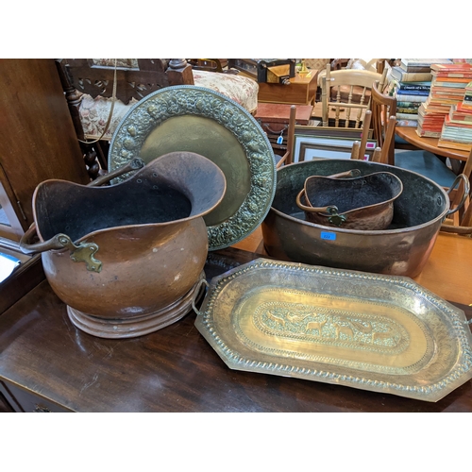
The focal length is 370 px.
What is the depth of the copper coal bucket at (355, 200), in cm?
98.7
